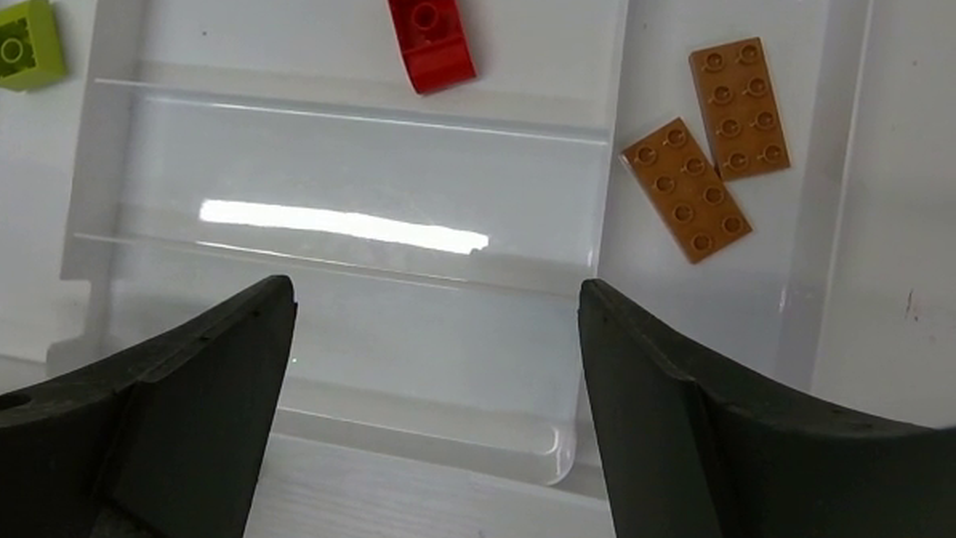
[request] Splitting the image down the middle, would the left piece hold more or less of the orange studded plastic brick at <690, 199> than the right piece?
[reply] less
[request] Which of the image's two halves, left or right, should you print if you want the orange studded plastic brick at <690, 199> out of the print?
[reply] left
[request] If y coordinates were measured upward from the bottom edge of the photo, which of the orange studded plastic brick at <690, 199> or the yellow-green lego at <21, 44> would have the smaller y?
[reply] the orange studded plastic brick
